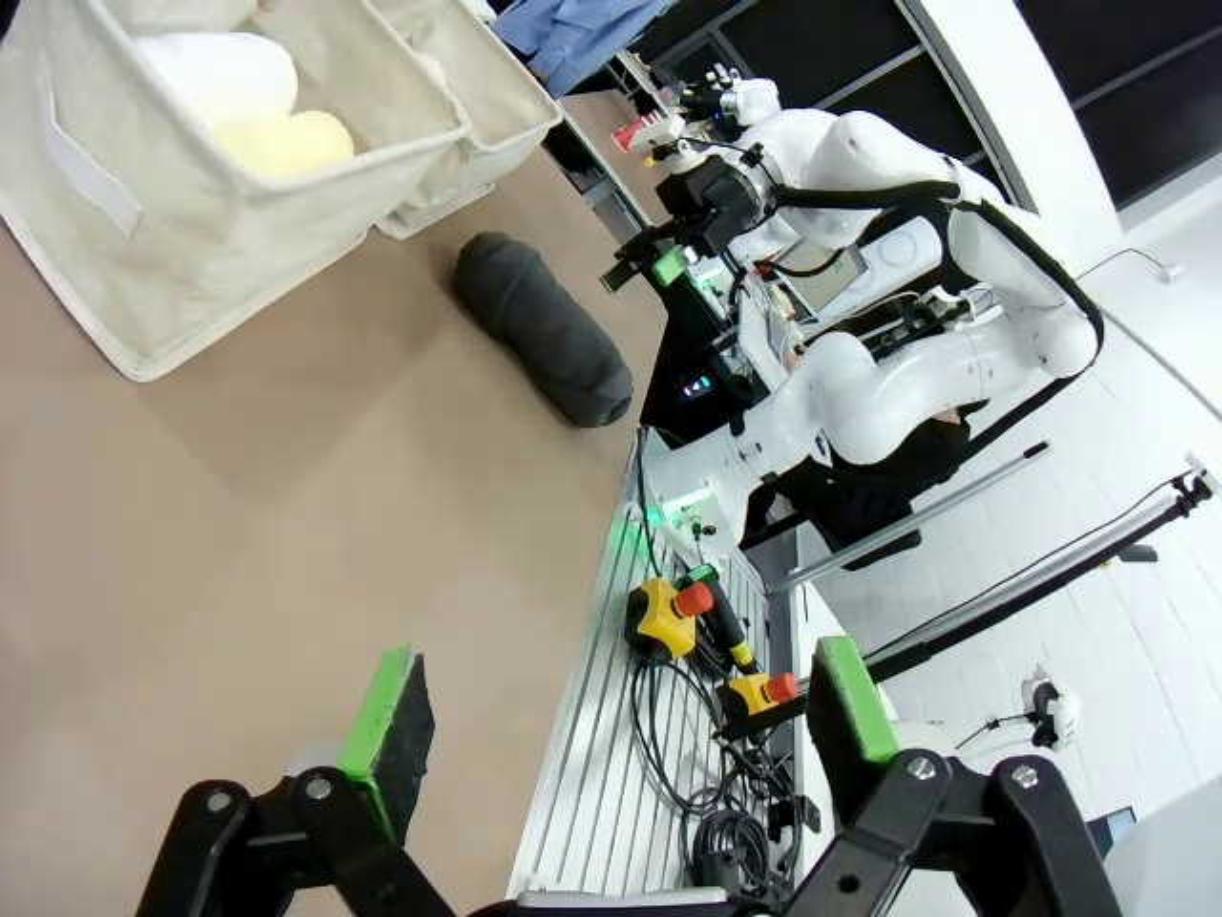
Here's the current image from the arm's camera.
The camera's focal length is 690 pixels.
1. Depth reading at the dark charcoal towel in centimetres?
58.2
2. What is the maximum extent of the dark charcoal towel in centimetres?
21.3
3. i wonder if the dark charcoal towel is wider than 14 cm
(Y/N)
N.
